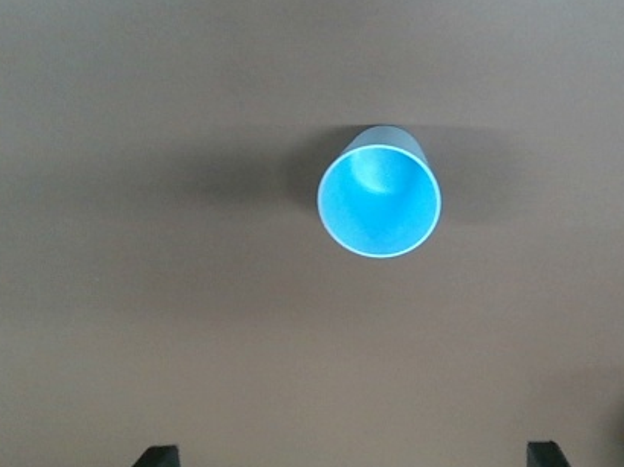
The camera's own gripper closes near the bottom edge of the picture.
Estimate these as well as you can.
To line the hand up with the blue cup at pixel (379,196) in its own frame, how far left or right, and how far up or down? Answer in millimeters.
2 millimeters right, then 56 millimeters up
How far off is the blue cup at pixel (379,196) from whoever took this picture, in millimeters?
449 millimeters
